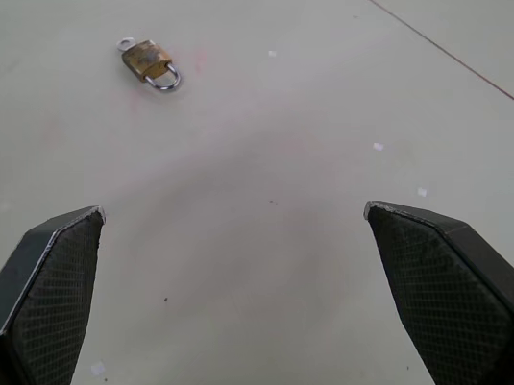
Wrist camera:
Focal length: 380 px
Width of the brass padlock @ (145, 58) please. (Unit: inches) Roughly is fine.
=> Around 1 inch
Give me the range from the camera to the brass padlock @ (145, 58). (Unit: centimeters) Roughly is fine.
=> Around 24 centimeters
